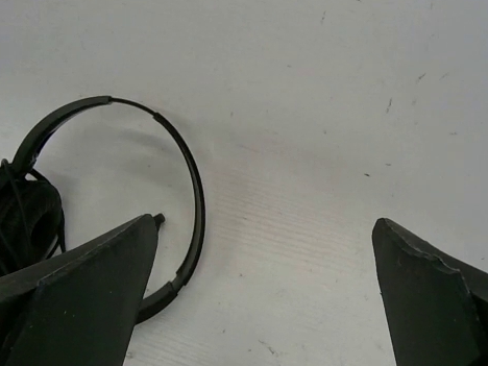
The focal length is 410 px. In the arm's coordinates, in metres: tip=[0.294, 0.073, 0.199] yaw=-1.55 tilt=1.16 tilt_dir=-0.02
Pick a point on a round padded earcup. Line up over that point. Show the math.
Round padded earcup: pixel (41, 197)
Going straight down, the gripper lands at: (252, 264)
Gap right in the image ≈ -0.144 m
Gap up in the image ≈ 0.037 m
Image right, in the arm's axes = (cos(yaw), sin(yaw)) = (cos(-1.55), sin(-1.55)) = (0.021, -1.000)
Image up, in the arm's axes = (-sin(yaw), cos(yaw)) = (1.000, 0.021)
Move = gap right × image right + gap up × image up = -0.144 × (0.021, -1.000) + 0.037 × (1.000, 0.021) = (0.034, 0.145) m
Target = tip + move = (0.294, 0.073) + (0.034, 0.145) = (0.328, 0.218) m
Length of the move = √(0.034² + 0.145²) = 0.149 m
Lined up already (within 0.02 m)? 0.149 ≥ 0.02, so no
